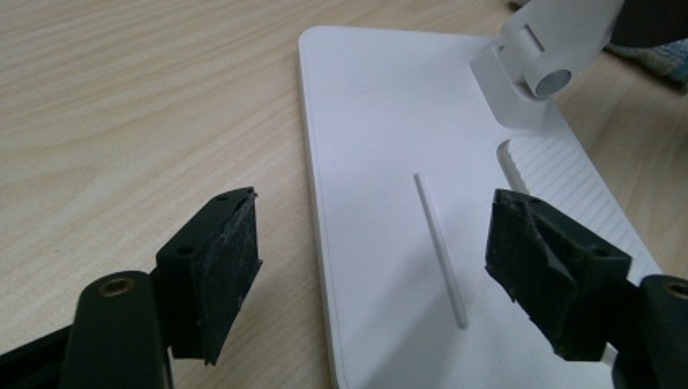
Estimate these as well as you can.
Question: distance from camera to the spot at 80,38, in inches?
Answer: 6.0

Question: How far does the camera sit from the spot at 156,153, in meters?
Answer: 0.130

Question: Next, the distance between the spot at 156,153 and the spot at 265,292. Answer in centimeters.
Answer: 6.7

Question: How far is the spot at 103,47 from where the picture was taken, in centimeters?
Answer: 15.3

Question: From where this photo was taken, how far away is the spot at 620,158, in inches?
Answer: 7.3

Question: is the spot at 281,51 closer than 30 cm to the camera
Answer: yes

